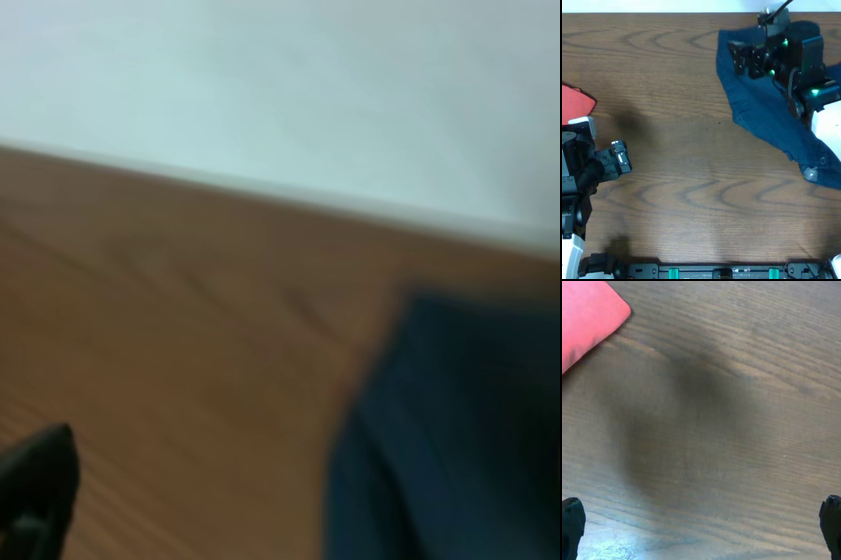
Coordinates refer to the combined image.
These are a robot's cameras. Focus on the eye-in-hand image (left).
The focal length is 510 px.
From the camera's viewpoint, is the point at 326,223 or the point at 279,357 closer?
the point at 279,357

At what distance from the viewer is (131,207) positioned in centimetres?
52.5

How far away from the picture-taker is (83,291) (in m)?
0.472

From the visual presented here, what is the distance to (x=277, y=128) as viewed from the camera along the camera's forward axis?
0.414m

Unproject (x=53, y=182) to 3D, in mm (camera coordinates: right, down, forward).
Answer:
(-253, -109, 584)

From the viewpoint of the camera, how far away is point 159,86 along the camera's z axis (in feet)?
1.447

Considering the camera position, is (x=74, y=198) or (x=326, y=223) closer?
(x=326, y=223)

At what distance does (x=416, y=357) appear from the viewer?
0.352m

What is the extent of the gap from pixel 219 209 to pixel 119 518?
277 mm

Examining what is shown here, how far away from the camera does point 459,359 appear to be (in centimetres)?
34.2

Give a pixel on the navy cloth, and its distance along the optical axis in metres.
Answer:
(525, 406), 0.313 metres

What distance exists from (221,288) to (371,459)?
7.49 inches

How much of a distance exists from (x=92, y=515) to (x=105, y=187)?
1.112 ft

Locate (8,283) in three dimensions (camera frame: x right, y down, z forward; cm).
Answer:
(-25.9, 0.4, 50.2)

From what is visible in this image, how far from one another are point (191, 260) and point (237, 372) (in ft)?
0.415

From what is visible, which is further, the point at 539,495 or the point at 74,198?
the point at 74,198

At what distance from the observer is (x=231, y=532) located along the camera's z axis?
31.7cm

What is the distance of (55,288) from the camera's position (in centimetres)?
48.4
